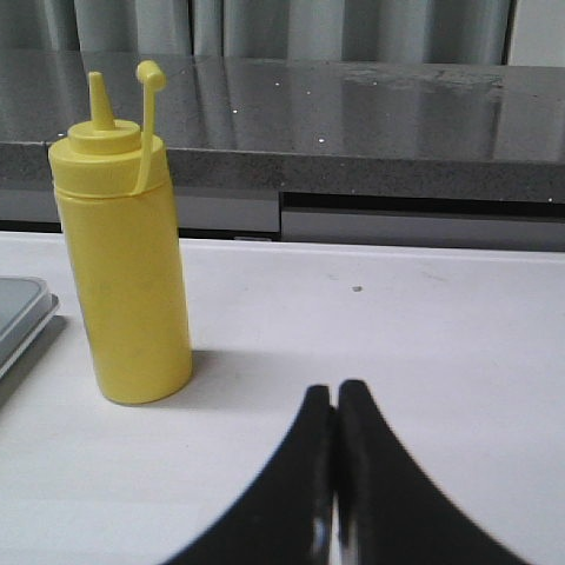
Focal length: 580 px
How far left/right must the TCP travel to sit in line with the bottle at x=123, y=277?
5 inches left.
How far must the jaws travel forward to reach the level of the bottle at x=123, y=277?
Around 8 inches.
